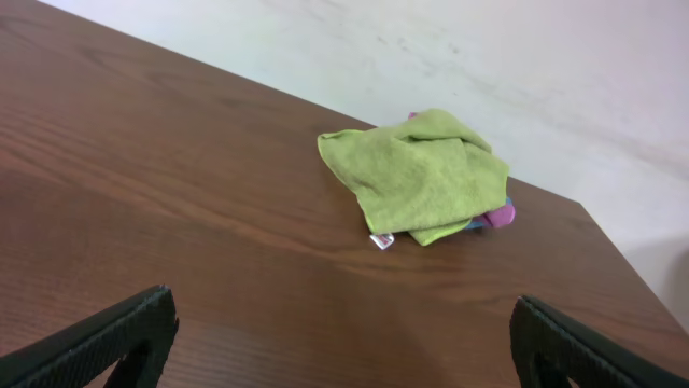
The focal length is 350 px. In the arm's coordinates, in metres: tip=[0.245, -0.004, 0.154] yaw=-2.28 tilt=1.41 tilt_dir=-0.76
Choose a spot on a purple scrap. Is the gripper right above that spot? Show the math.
Purple scrap: pixel (500, 216)
Going straight down, the gripper lands: below the picture
Offset right in the picture: about 0.272 m
Offset up in the picture: about 0.320 m
Picture right, in the arm's axes = (cos(yaw), sin(yaw)) = (cos(-2.28), sin(-2.28)) = (-0.651, -0.759)
Picture up, in the arm's axes = (-sin(yaw), cos(yaw)) = (0.759, -0.651)
Move = offset right * picture right + offset up * picture up = 0.272 * (-0.651, -0.759) + 0.320 * (0.759, -0.651) = (0.066, -0.415) m
Target = tip + move = (0.245, -0.004) + (0.066, -0.415) = (0.311, -0.419) m
Length of the move = sqrt(0.066^2 + (-0.415)^2) = 0.420 m
Lined up (within 0.02 m)? 0.420 >= 0.02, so no
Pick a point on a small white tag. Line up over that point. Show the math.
Small white tag: pixel (378, 241)
Going straight down, the gripper lands: below the picture
Offset right in the picture: about 0.093 m
Offset up in the picture: about 0.230 m
Picture right, in the arm's axes = (cos(yaw), sin(yaw)) = (cos(-2.28), sin(-2.28)) = (-0.651, -0.759)
Picture up, in the arm's axes = (-sin(yaw), cos(yaw)) = (0.759, -0.651)
Move = offset right * picture right + offset up * picture up = 0.093 * (-0.651, -0.759) + 0.230 * (0.759, -0.651) = (0.114, -0.220) m
Target = tip + move = (0.245, -0.004) + (0.114, -0.220) = (0.359, -0.224) m
Length of the move = sqrt(0.114^2 + (-0.220)^2) = 0.248 m
Lined up already (within 0.02 m)? 0.248 >= 0.02, so no
